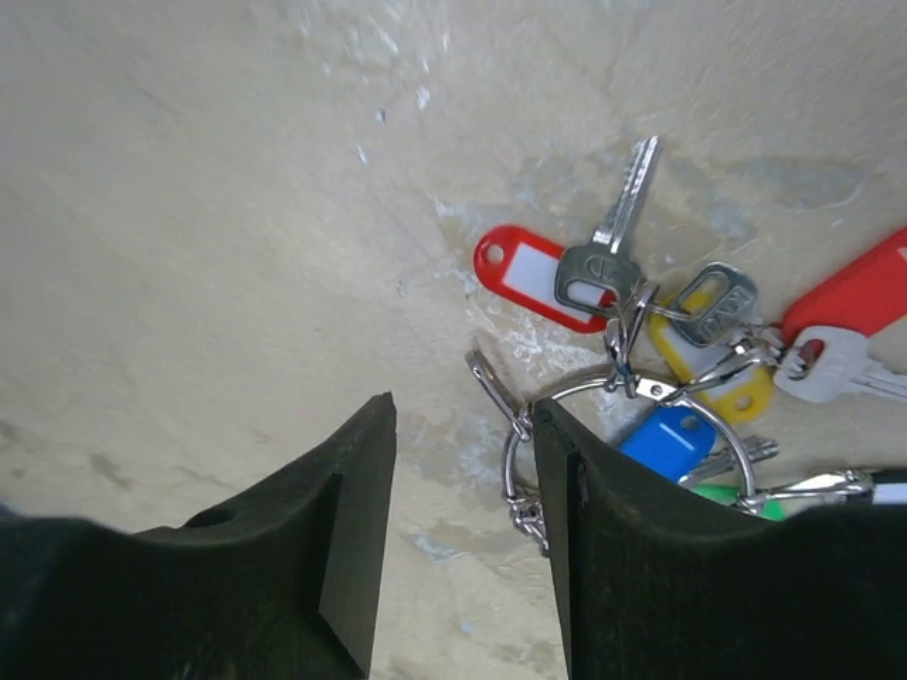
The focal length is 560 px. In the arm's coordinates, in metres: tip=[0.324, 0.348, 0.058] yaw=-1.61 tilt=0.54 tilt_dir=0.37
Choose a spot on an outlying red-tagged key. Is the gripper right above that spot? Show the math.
Outlying red-tagged key: at (849, 316)
Where the gripper would land: (490, 345)
Gap right in the picture ≈ 0.104 m
Gap up in the picture ≈ 0.019 m
Picture right, in the arm's axes = (cos(yaw), sin(yaw)) = (cos(-1.61), sin(-1.61)) = (-0.039, -0.999)
Picture up, in the arm's axes = (-sin(yaw), cos(yaw)) = (0.999, -0.039)
Move = gap right × picture right + gap up × picture up = 0.104 × (-0.039, -0.999) + 0.019 × (0.999, -0.039) = (0.015, -0.105) m
Goal = tip + move = (0.324, 0.348) + (0.015, -0.105) = (0.339, 0.243) m
Distance to move = √(0.015² + (-0.105)²) = 0.106 m
Lined up (within 0.02 m)? 0.106 ≥ 0.02, so no
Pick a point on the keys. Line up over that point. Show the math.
Keys: at (661, 323)
Where the gripper would land: (490, 345)
Gap right in the picture ≈ 0.054 m
Gap up in the picture ≈ 0.012 m
Picture right, in the arm's axes = (cos(yaw), sin(yaw)) = (cos(-1.61), sin(-1.61)) = (-0.039, -0.999)
Picture up, in the arm's axes = (-sin(yaw), cos(yaw)) = (0.999, -0.039)
Move = gap right × picture right + gap up × picture up = 0.054 × (-0.039, -0.999) + 0.012 × (0.999, -0.039) = (0.010, -0.054) m
Goal = tip + move = (0.324, 0.348) + (0.010, -0.054) = (0.334, 0.294) m
Distance to move = √(0.010² + (-0.054)²) = 0.055 m
Lined up already (within 0.02 m)? 0.055 ≥ 0.02, so no
